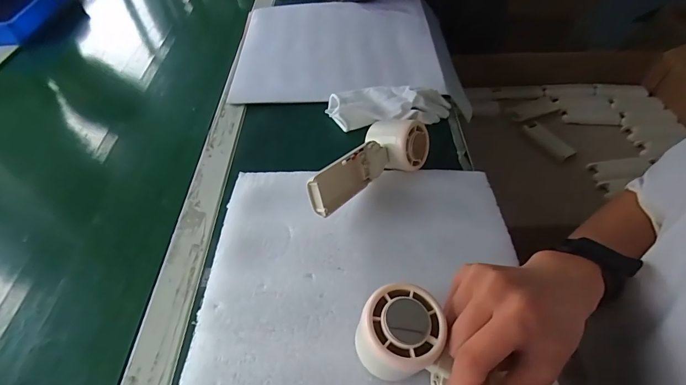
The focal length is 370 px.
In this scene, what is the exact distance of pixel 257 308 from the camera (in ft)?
1.000

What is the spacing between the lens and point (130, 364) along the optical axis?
307 mm

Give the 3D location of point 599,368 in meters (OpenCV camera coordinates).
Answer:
(0.219, 0.150, 0.312)

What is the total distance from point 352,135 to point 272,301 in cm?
25.9

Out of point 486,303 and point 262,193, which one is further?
point 262,193

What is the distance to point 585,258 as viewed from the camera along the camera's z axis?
0.961 feet

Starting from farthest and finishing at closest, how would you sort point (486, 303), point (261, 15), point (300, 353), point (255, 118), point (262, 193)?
point (261, 15), point (255, 118), point (262, 193), point (300, 353), point (486, 303)

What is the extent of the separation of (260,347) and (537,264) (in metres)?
0.227

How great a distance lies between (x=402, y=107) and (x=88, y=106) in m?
1.241

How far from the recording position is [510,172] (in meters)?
0.675

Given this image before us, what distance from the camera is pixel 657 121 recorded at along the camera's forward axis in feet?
2.299

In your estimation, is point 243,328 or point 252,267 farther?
point 252,267

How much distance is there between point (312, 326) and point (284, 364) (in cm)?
3.4

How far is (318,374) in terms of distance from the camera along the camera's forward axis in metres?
0.269

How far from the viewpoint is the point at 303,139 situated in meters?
0.502

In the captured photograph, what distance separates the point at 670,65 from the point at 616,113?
16.6cm

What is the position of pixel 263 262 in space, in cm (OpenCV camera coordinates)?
(-7.2, 6.4, 33.3)

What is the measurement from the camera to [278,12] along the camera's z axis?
0.692m

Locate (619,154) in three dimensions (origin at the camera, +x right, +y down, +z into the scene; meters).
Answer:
(0.503, -0.069, 0.663)

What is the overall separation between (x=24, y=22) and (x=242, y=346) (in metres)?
0.757

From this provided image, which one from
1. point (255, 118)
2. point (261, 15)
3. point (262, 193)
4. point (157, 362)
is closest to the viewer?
point (157, 362)

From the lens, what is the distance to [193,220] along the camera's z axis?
40.4 cm

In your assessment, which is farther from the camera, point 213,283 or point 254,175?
point 254,175
